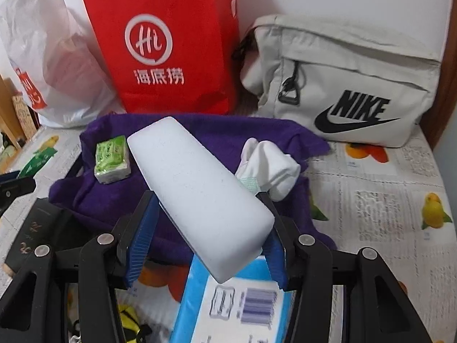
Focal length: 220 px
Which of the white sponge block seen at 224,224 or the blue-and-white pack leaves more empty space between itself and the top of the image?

the blue-and-white pack

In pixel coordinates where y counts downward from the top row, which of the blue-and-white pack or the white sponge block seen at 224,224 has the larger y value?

the blue-and-white pack

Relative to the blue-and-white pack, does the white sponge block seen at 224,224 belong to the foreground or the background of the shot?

the foreground

